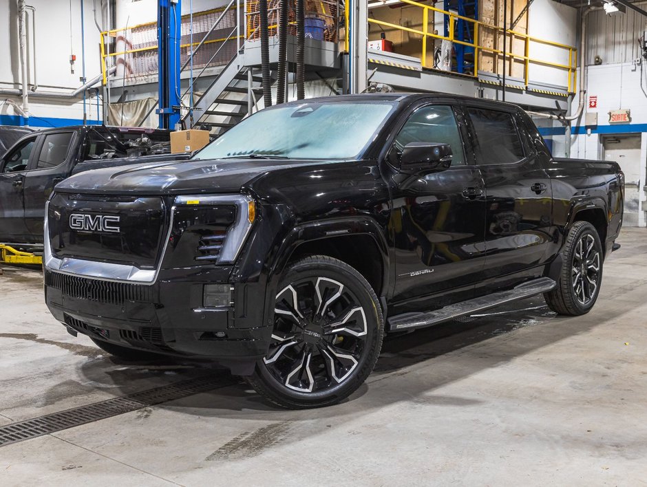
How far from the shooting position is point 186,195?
3441 mm

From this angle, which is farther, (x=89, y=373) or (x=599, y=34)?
(x=599, y=34)

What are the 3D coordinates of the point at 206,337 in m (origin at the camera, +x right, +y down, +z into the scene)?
(-0.55, 0.44, 3.42)

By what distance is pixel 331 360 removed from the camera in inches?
150

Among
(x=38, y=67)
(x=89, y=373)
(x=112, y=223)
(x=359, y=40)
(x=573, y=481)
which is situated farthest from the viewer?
(x=38, y=67)

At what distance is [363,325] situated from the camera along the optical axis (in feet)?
12.7

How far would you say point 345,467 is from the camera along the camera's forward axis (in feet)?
9.84

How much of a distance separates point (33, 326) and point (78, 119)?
47.6 feet

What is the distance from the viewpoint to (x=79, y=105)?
757 inches

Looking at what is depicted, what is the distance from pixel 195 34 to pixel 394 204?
1260cm

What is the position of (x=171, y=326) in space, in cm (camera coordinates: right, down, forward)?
(-70, 38, 340)

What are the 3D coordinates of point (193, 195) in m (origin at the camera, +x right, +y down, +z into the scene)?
(-0.61, -0.23, 3.43)

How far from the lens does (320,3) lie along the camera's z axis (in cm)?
1211

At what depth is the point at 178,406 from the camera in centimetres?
384

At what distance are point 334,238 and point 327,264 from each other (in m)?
0.26

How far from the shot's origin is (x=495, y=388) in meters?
4.14

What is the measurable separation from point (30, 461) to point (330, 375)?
4.85 ft

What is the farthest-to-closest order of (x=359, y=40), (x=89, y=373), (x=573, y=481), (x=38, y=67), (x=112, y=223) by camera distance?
(x=38, y=67)
(x=359, y=40)
(x=89, y=373)
(x=112, y=223)
(x=573, y=481)

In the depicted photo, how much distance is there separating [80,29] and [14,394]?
1707 cm

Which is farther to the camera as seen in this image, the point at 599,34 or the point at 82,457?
the point at 599,34

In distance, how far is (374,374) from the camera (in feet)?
14.5

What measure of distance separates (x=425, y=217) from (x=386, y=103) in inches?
31.3
